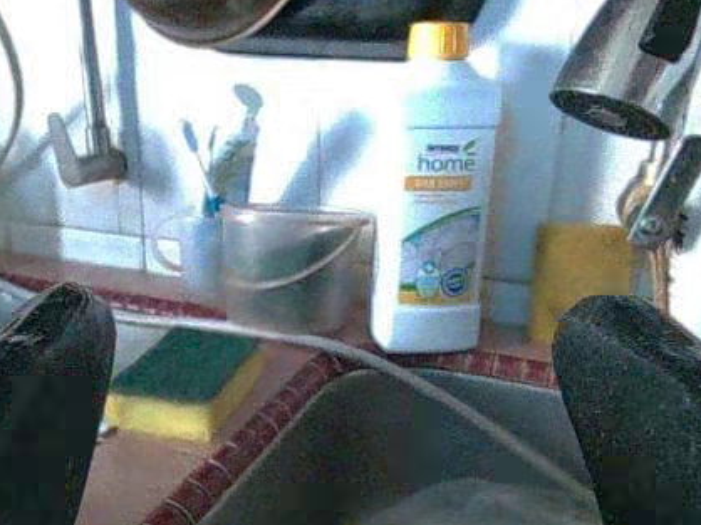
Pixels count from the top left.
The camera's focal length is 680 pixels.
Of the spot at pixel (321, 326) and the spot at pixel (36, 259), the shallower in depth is the spot at pixel (321, 326).
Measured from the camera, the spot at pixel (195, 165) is 0.62 metres away.
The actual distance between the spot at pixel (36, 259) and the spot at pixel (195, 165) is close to 0.23 metres.
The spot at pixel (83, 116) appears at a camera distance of 0.65 metres.
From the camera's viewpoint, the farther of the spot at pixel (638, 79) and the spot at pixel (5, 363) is the spot at pixel (638, 79).
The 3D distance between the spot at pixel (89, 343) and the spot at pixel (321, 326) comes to 0.41 metres.
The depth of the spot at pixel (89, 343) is 0.09 metres.
